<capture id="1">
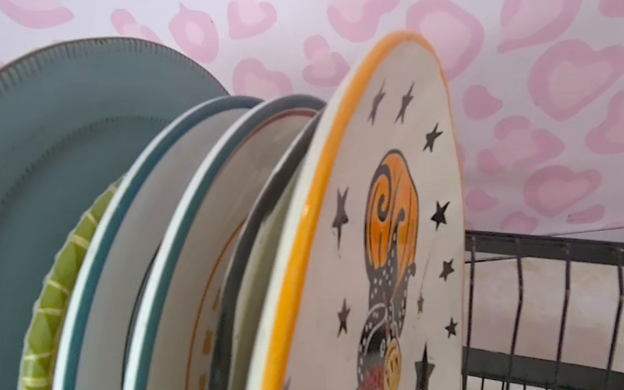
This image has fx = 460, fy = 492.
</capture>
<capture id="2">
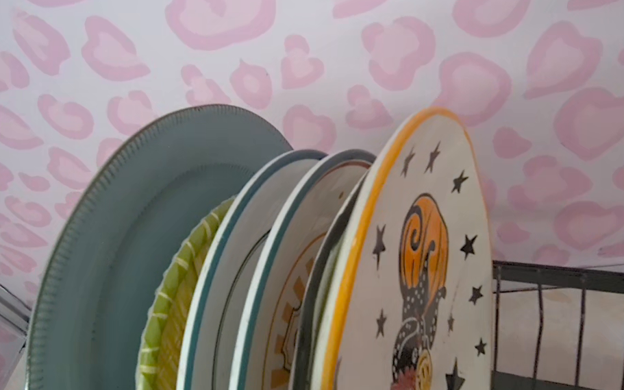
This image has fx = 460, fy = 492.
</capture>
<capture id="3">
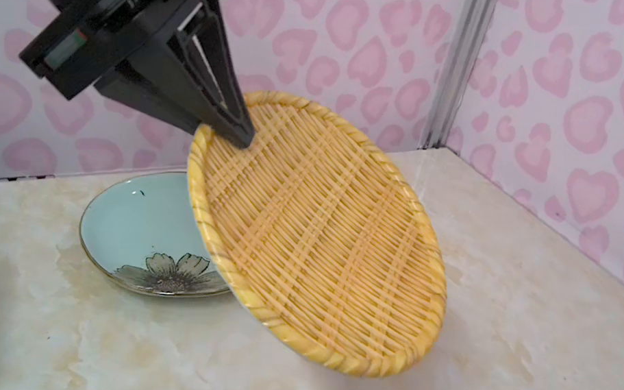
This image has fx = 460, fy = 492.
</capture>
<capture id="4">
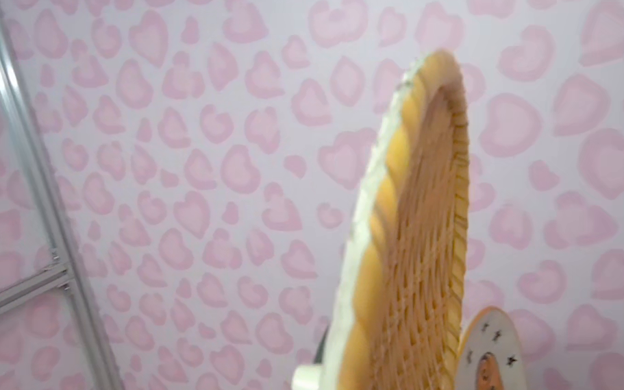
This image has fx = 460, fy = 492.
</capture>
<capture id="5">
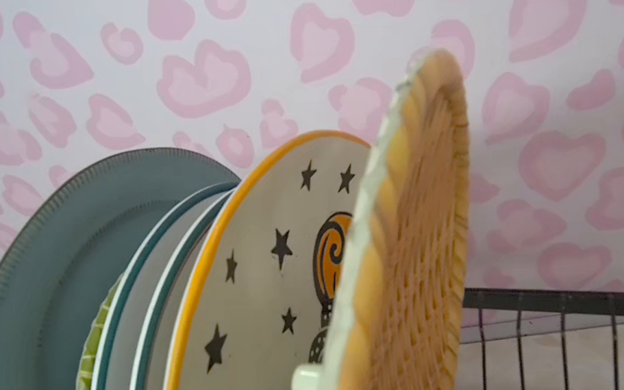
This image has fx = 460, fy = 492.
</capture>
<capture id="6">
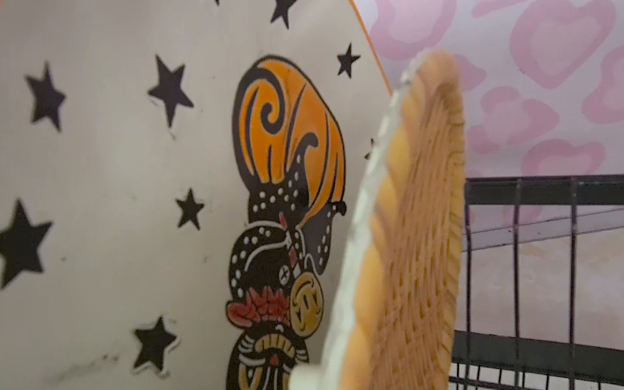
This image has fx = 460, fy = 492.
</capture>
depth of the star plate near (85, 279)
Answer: 95 millimetres.
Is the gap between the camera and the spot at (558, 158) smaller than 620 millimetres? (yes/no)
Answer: Yes.
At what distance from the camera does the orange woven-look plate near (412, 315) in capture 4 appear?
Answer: 129 millimetres.
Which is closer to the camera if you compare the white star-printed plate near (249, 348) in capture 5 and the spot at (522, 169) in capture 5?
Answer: The white star-printed plate near (249, 348) in capture 5.
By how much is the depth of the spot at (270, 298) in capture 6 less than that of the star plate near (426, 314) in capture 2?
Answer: 70 millimetres.
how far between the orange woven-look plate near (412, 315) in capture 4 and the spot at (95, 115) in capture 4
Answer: 803 millimetres.
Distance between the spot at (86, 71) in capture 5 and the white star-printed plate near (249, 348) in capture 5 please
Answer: 410 millimetres.
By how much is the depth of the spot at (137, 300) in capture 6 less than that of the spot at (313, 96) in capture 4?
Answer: 553 millimetres.
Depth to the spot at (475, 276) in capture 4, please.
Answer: 622 millimetres.
